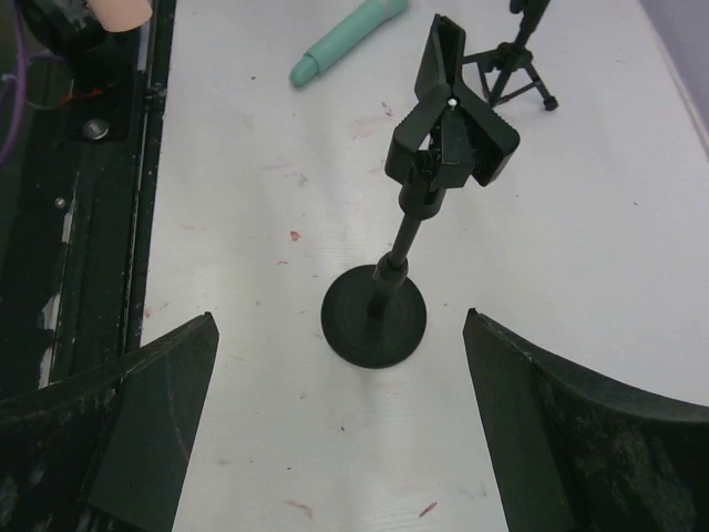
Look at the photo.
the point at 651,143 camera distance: 23 inches
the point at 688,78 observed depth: 24 inches
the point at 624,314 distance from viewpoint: 19 inches
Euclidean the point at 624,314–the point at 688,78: 15 inches
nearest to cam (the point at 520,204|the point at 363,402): The point at 363,402
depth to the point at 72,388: 3 inches
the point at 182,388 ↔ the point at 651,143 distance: 26 inches
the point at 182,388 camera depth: 5 inches
